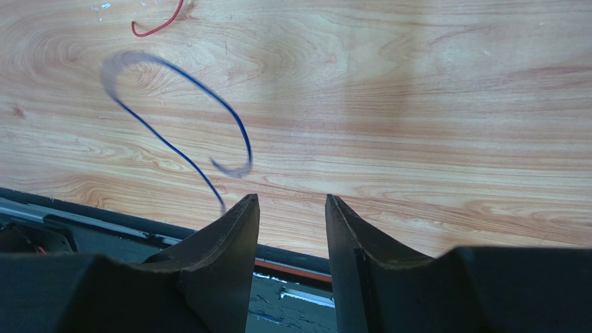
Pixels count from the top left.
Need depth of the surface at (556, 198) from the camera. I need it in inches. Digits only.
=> 7.2
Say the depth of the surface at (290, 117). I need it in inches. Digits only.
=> 8.7
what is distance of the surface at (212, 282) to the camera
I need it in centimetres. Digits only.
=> 6.6
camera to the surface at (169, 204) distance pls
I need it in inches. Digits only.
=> 12.2
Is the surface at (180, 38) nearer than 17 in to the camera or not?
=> yes
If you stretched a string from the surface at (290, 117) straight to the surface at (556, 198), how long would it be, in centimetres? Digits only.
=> 17.8
